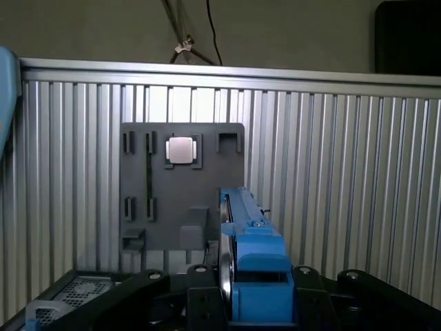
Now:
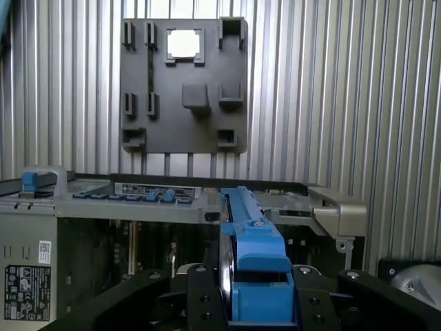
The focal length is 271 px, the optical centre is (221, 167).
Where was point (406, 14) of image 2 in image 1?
[398, 114]
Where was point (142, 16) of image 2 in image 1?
[141, 120]
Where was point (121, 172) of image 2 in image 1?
[122, 269]
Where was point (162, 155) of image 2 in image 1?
[161, 252]
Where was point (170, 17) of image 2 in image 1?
[168, 120]
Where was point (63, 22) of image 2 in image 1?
[63, 126]
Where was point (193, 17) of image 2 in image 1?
[190, 120]
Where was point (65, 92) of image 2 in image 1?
[66, 194]
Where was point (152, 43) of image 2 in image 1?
[150, 151]
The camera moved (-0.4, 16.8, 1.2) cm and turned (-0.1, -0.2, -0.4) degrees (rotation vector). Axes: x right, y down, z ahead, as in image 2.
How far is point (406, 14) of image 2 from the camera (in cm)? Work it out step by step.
In image 1: (398, 114)
Lens distortion: small
Corrected for the turn = (398, 114) rotated by (0.1, 0.2, 0.4) degrees = (400, 115)
Parallax in y = 115 - 14 = 101 px
Pixels from centre = 115 - 167 = -52 px
Depth = (focal length × move down - pixels from centre × move ahead) / parallax = (271 × 16.8 - (-52) × 1.2) / 101 = (4552.8 - (-62.4)) / 101 = 4615.2 / 101 = 45.7 cm
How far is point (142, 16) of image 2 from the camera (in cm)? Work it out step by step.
In image 1: (141, 120)
Lens distortion: small
Corrected for the turn = (141, 120) rotated by (0.1, 0.2, 0.4) degrees = (142, 119)
Parallax in y = 119 - 16 = 103 px
Pixels from centre = 119 - 167 = -48 px
Depth = (focal length × move down - pixels from centre × move ahead) / parallax = (271 × 16.8 - (-48) × 1.2) / 103 = (4552.8 - (-57.6)) / 103 = 4610.4 / 103 = 44.8 cm
